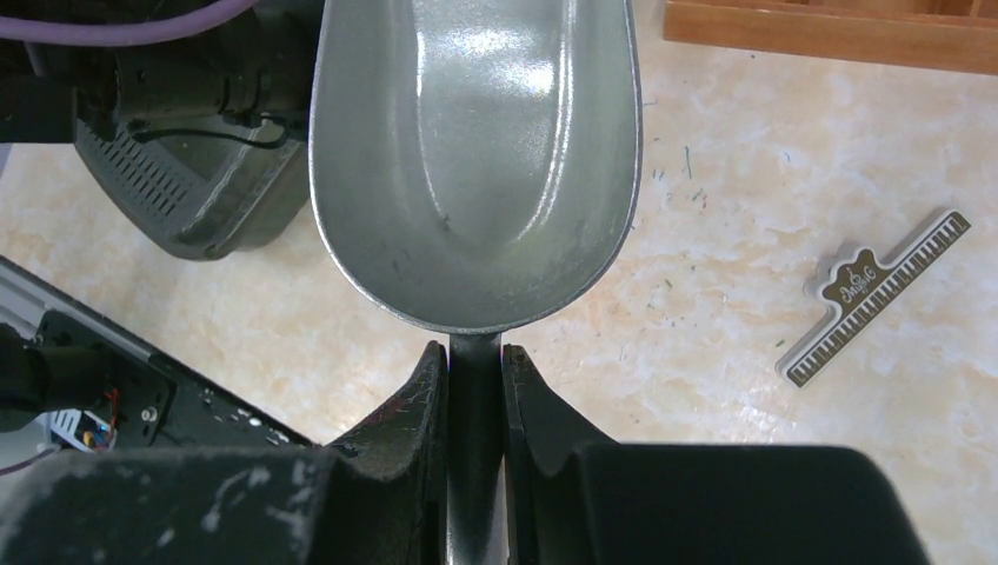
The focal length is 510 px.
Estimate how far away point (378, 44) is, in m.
0.142
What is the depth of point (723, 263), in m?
0.363
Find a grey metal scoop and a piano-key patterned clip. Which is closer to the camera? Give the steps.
Grey metal scoop: pixel (476, 134), depth ~ 15.5 cm
Piano-key patterned clip: pixel (864, 283), depth ~ 32.5 cm
Compare the depths: 15.5 < 32.5
Answer: grey metal scoop
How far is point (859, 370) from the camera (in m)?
0.334
